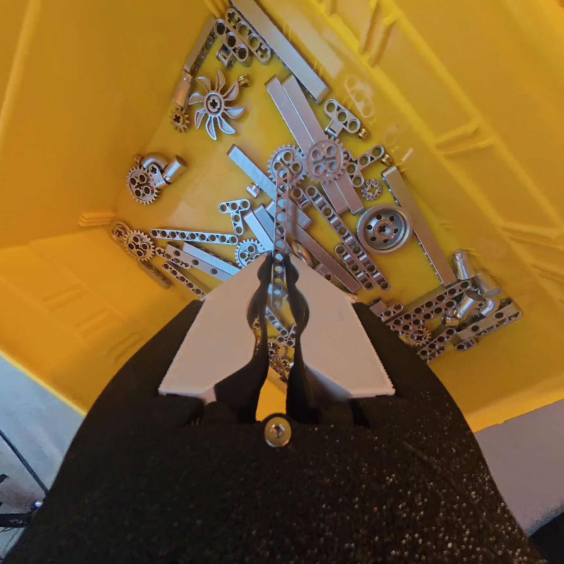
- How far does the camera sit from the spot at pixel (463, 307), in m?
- 0.155 metres.
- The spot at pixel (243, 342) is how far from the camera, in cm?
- 7.9 centimetres.
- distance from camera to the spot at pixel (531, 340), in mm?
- 146 millimetres.
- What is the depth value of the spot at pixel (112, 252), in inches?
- 7.4 inches.
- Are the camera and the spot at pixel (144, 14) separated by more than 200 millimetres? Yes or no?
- No.
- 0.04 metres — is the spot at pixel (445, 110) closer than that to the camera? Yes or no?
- No.
